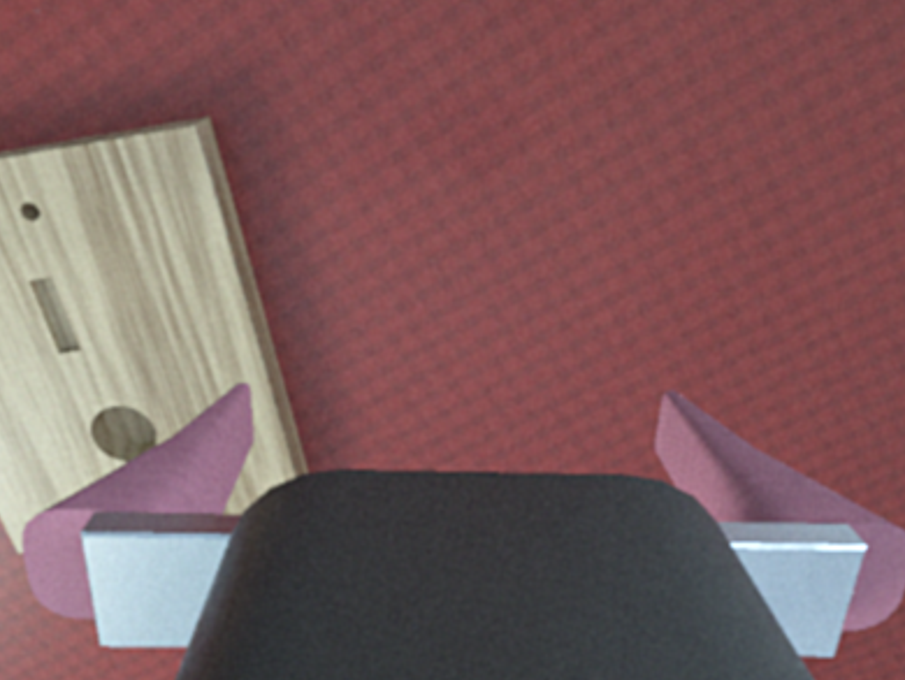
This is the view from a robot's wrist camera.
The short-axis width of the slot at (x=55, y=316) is 10mm.
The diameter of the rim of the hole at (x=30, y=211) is 7mm.
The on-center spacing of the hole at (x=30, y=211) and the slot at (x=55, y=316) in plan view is 43mm.
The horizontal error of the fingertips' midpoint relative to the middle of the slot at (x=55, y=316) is 156mm.
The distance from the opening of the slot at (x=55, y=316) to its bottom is 4mm.
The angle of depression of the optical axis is 64°.
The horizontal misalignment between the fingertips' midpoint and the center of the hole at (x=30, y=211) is 155mm.
